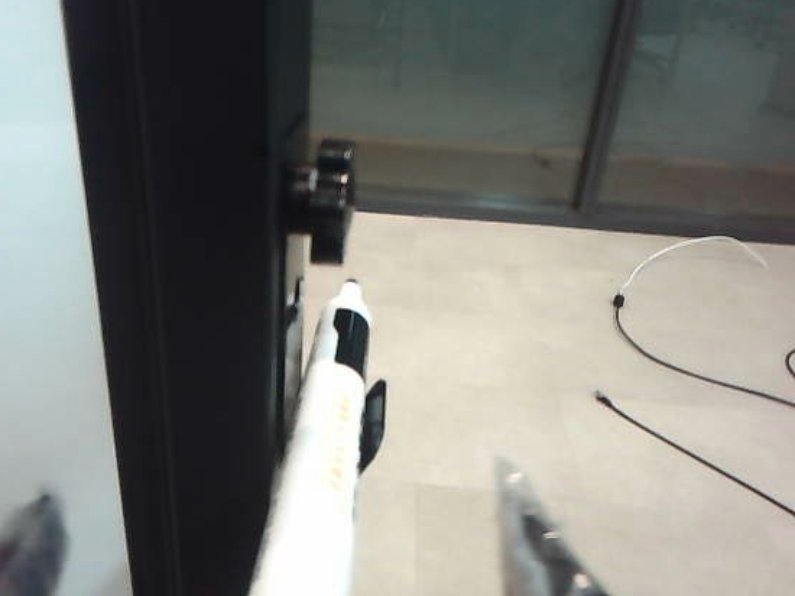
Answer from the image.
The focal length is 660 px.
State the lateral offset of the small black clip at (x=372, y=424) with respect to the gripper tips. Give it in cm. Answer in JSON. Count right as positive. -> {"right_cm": 1.5}
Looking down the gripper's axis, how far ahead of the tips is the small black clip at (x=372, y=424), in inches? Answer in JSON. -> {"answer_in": 1.4}
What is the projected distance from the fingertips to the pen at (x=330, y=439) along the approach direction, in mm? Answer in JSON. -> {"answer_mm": 26}
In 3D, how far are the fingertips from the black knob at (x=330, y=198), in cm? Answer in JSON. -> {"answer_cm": 4.8}
